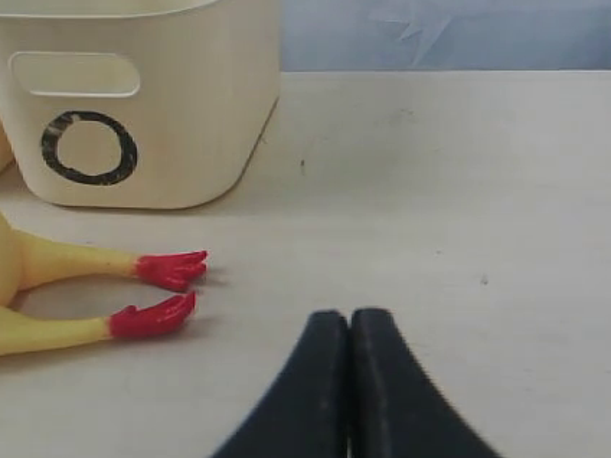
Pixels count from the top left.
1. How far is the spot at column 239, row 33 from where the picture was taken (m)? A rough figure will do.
I'd say 0.47 m.
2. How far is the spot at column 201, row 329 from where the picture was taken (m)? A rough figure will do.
I'd say 0.40 m.
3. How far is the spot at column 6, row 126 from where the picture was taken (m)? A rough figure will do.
I'd say 0.48 m.
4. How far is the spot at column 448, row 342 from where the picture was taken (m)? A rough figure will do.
I'd say 0.38 m.
